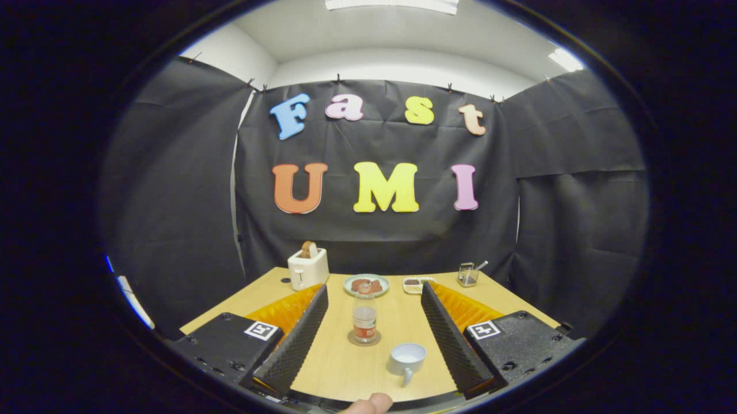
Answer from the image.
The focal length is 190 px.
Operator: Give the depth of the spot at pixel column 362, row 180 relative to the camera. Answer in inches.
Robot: 39 in
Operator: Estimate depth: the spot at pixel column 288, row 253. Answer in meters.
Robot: 0.95 m
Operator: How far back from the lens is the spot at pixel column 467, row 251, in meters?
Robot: 1.03 m
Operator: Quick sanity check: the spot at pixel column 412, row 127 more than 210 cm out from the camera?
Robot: nope
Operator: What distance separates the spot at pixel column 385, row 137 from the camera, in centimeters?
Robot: 99 cm
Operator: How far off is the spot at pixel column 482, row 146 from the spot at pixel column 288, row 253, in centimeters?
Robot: 140 cm
